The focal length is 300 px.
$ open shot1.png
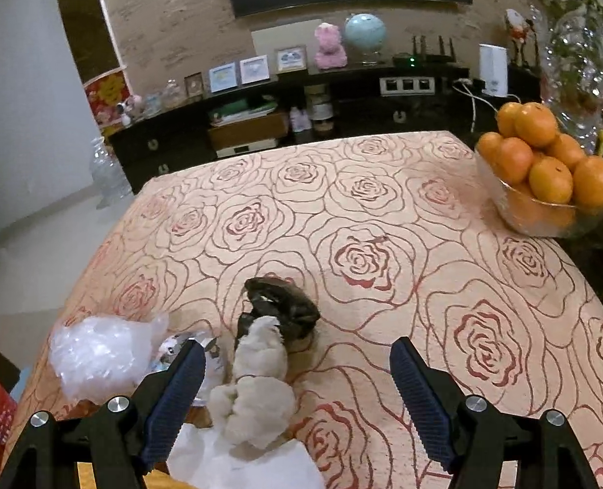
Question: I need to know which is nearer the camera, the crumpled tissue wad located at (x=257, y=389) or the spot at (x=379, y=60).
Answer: It's the crumpled tissue wad located at (x=257, y=389).

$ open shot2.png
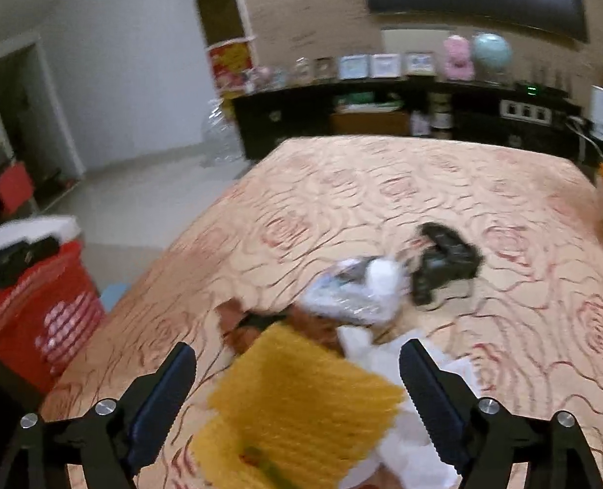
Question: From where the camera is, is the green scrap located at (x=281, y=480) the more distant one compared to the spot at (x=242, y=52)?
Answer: Nope

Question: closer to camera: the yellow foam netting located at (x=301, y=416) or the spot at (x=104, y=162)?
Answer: The yellow foam netting located at (x=301, y=416) is closest.

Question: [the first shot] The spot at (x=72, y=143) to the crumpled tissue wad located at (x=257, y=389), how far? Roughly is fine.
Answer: It's about 94 inches.

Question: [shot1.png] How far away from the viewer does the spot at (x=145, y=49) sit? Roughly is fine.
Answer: The camera is 52 inches from the spot at (x=145, y=49).

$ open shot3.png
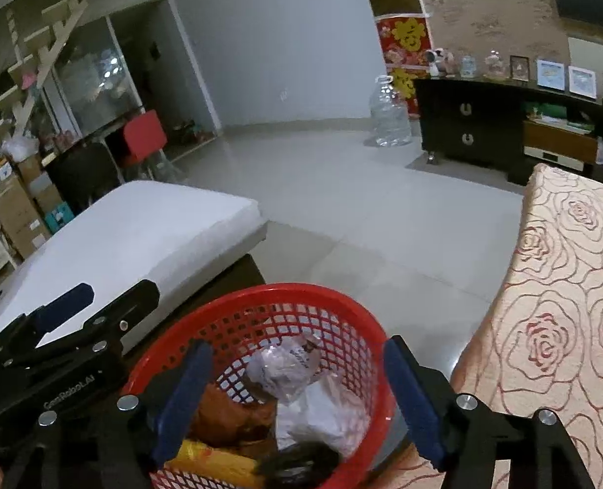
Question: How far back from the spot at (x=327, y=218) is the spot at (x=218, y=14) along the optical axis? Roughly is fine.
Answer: Something like 40 inches.

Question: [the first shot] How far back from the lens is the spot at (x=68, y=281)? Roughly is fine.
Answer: Somewhere near 44 inches.

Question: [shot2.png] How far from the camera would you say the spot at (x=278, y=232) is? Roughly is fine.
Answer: Roughly 14 inches from the viewpoint.

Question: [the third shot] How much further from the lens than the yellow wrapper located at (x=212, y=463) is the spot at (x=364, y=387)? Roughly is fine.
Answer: About 2 inches further away.

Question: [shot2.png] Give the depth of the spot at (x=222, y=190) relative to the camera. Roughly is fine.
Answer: About 61 inches from the camera.

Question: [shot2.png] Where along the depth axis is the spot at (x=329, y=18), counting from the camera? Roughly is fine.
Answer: I'd say 54 inches.

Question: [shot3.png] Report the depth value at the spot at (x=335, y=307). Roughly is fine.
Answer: Close to 9 inches.

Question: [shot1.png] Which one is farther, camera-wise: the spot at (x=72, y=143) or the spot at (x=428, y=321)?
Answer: The spot at (x=72, y=143), by depth.

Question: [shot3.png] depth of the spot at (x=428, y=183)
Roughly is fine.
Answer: 49 inches.

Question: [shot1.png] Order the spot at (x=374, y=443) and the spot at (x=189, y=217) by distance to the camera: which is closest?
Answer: The spot at (x=374, y=443) is closer to the camera.

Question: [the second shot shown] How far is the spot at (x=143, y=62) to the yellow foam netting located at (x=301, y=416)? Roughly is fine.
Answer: Around 106 inches, point to point.

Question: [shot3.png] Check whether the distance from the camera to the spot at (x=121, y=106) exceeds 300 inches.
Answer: Nope

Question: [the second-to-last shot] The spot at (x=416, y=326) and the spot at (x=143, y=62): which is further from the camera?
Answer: It would be the spot at (x=143, y=62).

